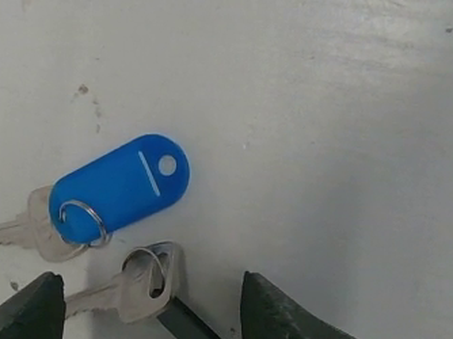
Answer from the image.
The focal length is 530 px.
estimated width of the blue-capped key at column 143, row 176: 2.2 cm
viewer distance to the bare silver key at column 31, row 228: 17.8 cm
